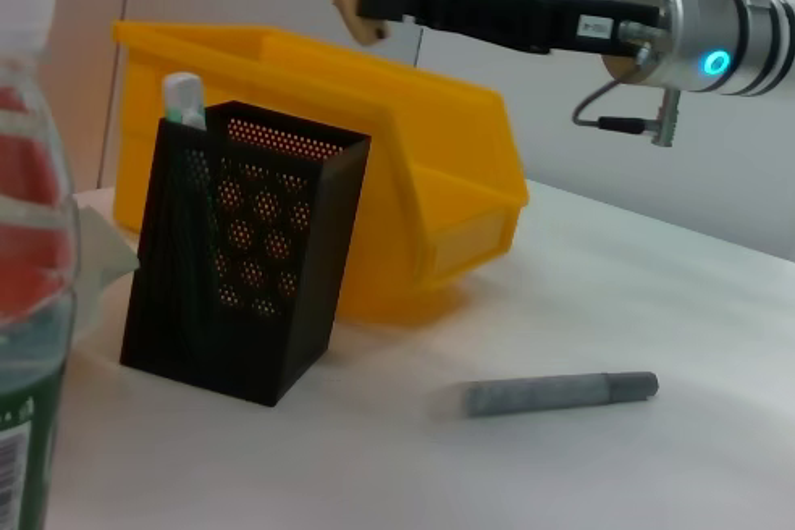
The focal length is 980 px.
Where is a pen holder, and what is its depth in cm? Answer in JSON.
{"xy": [252, 197], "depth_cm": 40.9}
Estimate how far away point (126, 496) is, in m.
0.34
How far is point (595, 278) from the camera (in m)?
0.70
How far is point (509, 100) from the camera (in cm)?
100.4
